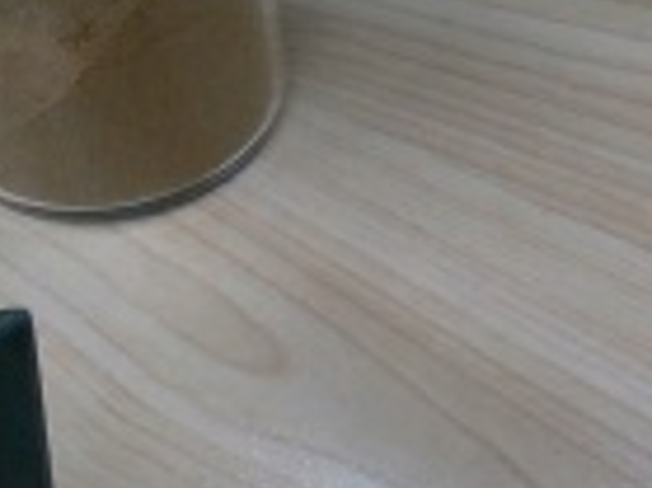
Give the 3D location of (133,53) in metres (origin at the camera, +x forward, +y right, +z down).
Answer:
(0.142, -0.025, -0.025)

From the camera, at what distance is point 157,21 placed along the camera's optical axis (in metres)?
0.14

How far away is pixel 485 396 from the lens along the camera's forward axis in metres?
0.13

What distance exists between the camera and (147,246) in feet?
0.51

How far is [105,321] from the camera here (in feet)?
0.48

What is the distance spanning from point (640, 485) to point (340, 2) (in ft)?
0.36

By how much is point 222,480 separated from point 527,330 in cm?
4.5

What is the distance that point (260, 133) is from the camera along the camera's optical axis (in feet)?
0.55

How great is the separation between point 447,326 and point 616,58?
2.62 inches

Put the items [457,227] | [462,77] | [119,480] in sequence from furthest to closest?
[462,77], [457,227], [119,480]

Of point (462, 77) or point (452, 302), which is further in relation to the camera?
point (462, 77)

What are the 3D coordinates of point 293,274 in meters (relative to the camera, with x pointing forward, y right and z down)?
(0.150, -0.004, 0.004)

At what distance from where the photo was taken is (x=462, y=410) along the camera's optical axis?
0.432ft

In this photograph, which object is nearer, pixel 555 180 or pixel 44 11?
pixel 44 11

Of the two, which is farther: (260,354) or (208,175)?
(208,175)

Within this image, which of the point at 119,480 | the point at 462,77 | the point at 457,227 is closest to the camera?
the point at 119,480

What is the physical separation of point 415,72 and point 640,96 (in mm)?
39

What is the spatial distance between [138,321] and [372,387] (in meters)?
0.04

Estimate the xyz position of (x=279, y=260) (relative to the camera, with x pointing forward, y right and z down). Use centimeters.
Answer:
(15.2, -0.6, 0.2)

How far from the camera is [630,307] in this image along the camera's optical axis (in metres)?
0.14

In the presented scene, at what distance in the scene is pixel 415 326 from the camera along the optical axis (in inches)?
5.56

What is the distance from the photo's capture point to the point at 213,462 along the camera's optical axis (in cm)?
13.0

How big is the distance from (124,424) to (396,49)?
8.5cm
